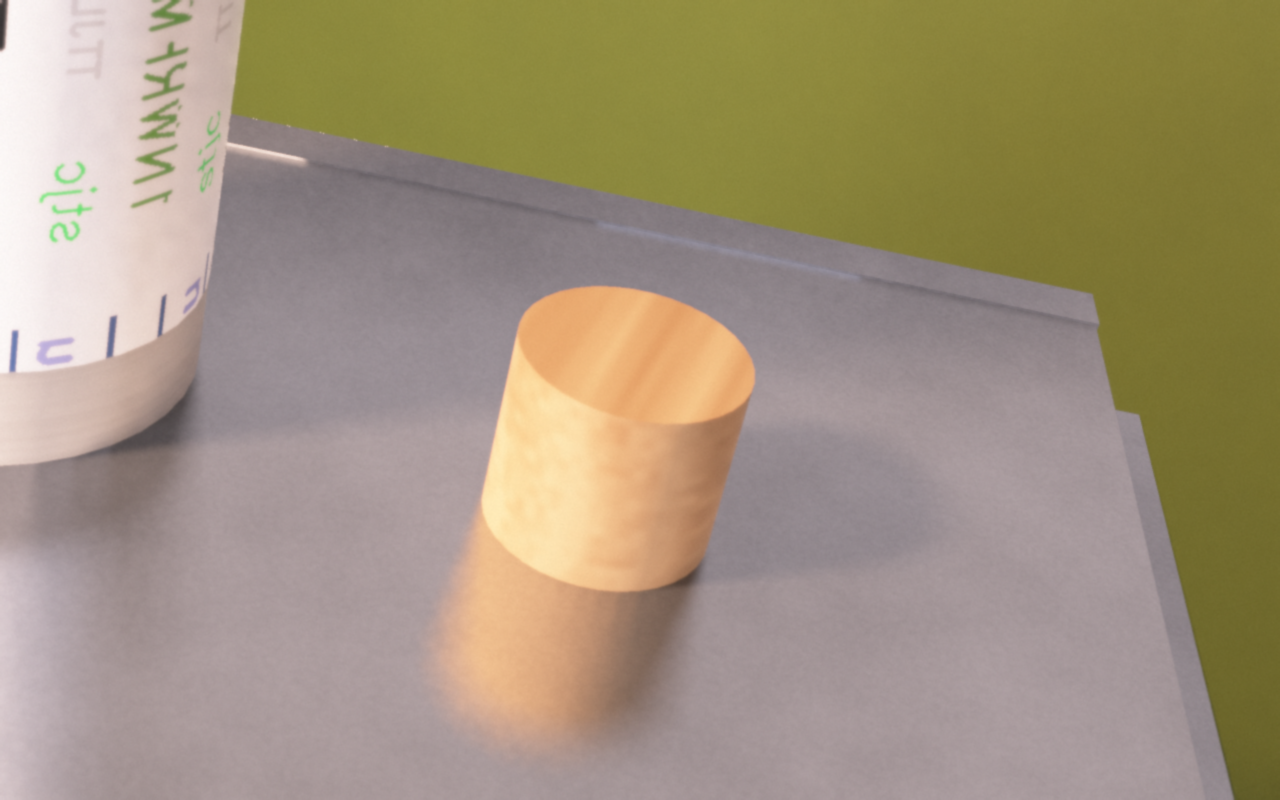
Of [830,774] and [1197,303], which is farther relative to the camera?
[1197,303]

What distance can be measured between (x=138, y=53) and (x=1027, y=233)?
25.30 inches

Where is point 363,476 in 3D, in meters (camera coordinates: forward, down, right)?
(0.319, 0.011, -0.038)

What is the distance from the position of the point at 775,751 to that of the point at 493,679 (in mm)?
36

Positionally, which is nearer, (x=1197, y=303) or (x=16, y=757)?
(x=16, y=757)

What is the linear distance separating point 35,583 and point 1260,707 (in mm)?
725

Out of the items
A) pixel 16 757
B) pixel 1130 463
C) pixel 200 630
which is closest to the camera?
pixel 16 757

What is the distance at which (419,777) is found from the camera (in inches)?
10.74

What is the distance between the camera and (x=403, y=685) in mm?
285

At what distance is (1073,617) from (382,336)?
0.361 ft

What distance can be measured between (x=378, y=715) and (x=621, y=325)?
0.07 m

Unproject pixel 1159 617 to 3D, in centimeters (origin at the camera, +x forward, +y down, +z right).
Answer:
(33.1, 3.1, 7.4)

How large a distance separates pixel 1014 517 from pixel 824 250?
0.242 ft

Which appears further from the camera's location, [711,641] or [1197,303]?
[1197,303]

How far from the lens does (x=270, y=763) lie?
270 millimetres

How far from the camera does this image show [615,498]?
30.1cm

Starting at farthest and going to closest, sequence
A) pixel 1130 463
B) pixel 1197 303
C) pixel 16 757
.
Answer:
pixel 1197 303
pixel 1130 463
pixel 16 757

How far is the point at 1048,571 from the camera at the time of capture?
335 millimetres

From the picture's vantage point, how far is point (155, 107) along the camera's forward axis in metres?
0.29

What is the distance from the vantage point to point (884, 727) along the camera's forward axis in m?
0.30

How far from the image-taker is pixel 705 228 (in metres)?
0.40

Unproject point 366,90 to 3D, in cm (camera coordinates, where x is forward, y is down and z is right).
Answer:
(99.9, -13.4, -11.8)

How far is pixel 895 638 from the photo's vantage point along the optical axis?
1.031 feet
